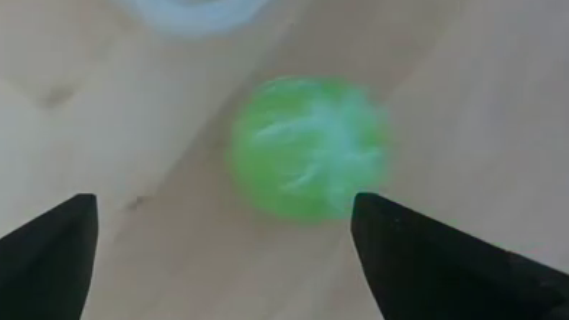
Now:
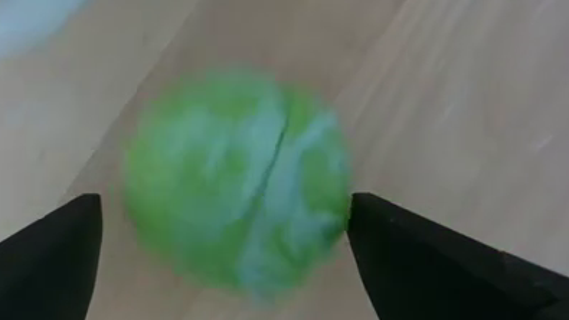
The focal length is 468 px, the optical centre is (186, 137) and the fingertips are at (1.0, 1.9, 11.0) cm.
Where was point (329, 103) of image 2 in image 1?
[386, 92]
